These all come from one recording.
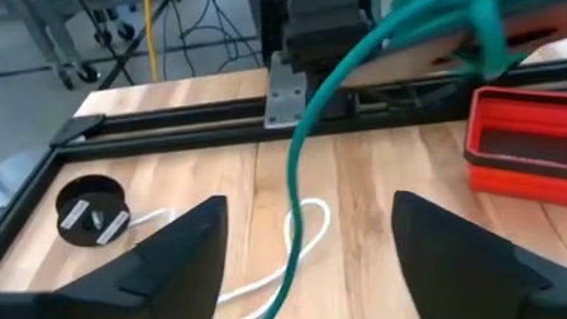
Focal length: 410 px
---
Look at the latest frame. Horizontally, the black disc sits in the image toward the left.
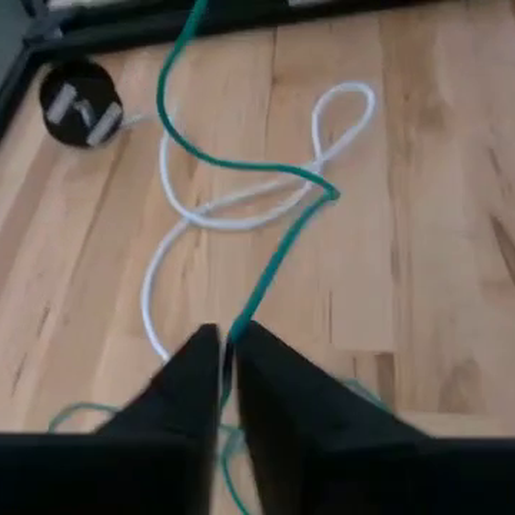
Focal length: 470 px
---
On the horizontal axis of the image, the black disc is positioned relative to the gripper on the left.
